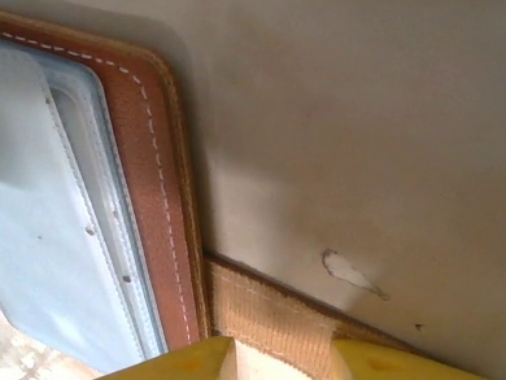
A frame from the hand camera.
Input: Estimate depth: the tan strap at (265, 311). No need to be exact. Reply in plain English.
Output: Along the camera's viewing axis, the tan strap at (265, 311) is 10 centimetres out.
